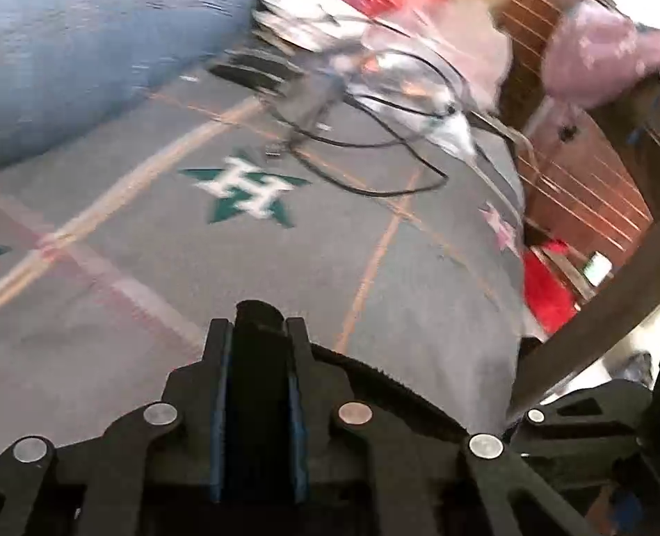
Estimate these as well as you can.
From the lens, the spot at (441, 313) is about 0.37 m away.
Measured from the camera, the spot at (431, 174) is 0.52 m away.
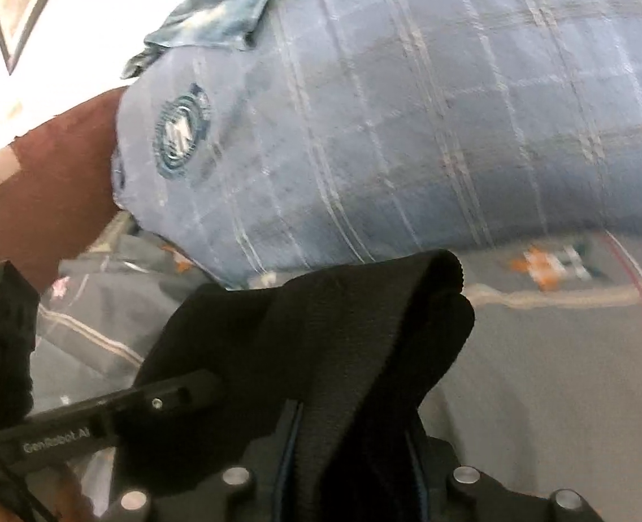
From the lens, the spot at (565, 382) is about 0.17 m away.
Measured from the camera, the spot at (356, 104) is 0.39 m away.
